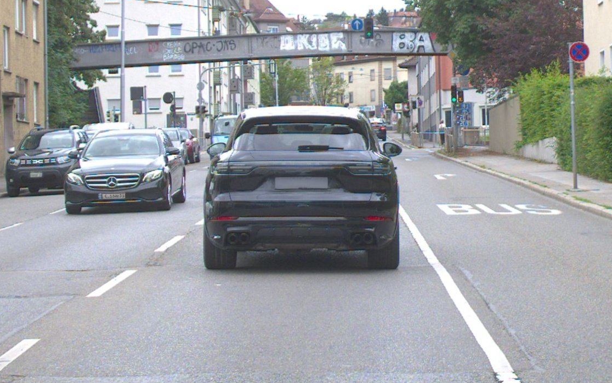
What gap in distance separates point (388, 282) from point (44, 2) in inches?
1877

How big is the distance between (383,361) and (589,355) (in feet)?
4.53

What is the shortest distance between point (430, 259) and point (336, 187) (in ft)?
9.40

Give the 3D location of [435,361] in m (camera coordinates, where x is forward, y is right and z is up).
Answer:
(11.95, 0.82, -1.07)

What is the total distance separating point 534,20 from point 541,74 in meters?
5.32

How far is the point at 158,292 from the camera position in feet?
54.2

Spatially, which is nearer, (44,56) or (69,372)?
(69,372)

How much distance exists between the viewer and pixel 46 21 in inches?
2520

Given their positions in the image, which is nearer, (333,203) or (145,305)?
(145,305)

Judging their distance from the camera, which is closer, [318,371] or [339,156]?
[318,371]

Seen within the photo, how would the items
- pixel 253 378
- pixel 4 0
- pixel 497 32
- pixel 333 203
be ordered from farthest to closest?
pixel 497 32
pixel 4 0
pixel 333 203
pixel 253 378

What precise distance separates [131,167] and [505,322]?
19.8m

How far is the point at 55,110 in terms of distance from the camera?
6604cm

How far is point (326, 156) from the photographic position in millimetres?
17794

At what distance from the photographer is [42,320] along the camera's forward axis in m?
14.6

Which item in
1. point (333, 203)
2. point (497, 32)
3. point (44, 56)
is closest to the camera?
point (333, 203)

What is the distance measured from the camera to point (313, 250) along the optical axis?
1798 cm

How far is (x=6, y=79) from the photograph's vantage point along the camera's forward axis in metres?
57.1

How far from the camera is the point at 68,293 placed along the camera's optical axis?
16.7 metres

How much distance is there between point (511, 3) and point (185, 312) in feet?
199

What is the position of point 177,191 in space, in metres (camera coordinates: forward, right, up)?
(33.69, -2.29, 0.00)

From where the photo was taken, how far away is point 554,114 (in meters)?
61.3

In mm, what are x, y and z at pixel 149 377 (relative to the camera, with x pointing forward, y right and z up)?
(11457, -945, -1120)
